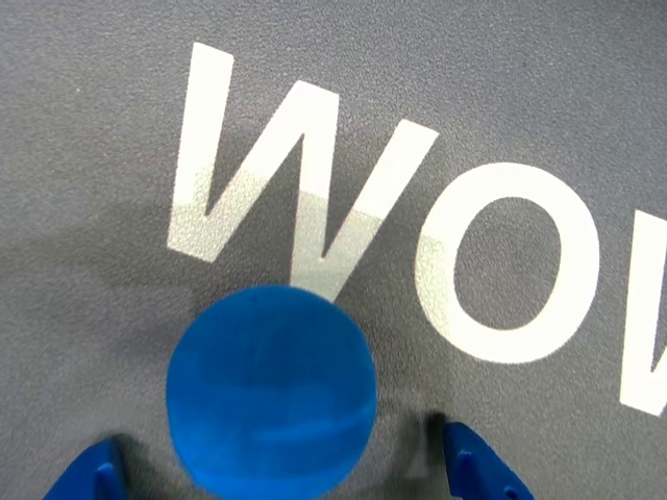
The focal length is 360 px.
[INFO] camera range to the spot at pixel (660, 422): 8.8 centimetres
